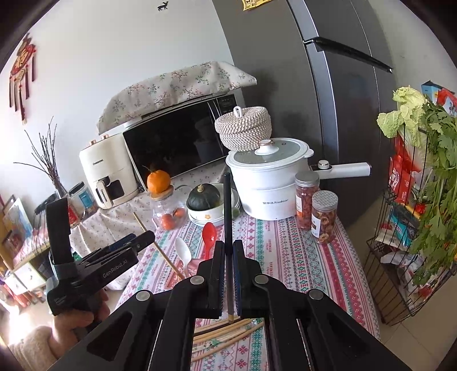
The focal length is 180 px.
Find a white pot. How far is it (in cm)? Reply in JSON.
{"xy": [264, 173], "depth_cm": 38.8}
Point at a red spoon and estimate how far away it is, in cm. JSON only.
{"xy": [208, 233], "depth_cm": 28.9}
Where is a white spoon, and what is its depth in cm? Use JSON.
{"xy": [181, 247], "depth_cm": 30.4}
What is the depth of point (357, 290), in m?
0.237
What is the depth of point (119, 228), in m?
0.670
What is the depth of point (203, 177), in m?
0.727
